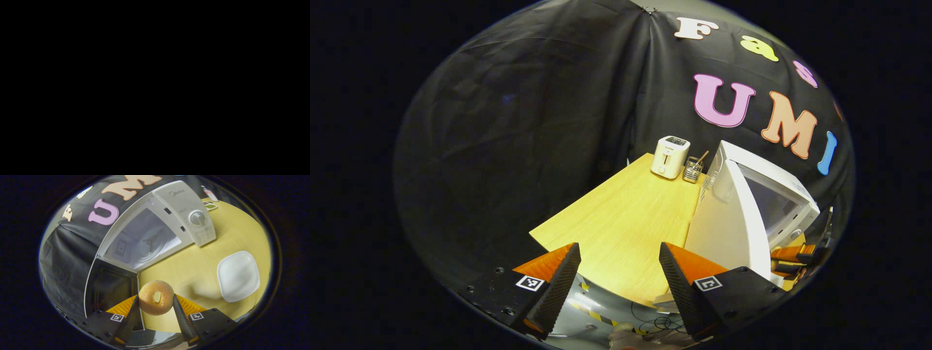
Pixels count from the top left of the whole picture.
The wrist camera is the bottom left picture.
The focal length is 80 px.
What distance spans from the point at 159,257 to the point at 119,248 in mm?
212

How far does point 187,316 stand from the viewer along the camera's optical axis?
0.065 metres

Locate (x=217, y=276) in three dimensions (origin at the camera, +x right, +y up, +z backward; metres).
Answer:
(0.185, -0.041, -0.172)

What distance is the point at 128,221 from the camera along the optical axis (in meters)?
0.159

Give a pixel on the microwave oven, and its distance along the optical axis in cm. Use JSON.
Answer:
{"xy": [155, 227], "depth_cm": 39.4}

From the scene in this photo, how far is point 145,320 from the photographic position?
27.8 cm

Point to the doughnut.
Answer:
(156, 297)

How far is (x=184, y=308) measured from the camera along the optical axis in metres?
0.084

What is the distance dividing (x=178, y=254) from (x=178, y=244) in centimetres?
5.5

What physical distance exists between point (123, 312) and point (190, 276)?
0.227 metres

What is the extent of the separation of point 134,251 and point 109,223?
406mm

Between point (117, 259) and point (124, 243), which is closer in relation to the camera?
point (117, 259)

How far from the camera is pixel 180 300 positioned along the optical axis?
110 millimetres

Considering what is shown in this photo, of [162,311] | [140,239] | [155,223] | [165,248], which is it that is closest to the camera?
[162,311]

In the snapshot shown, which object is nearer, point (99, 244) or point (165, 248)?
point (165, 248)

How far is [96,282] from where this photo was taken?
0.710ft

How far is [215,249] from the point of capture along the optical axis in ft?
0.650

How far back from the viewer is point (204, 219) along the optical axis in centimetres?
13.0

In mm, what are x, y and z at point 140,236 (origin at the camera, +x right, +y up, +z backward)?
(-90, 190, -440)
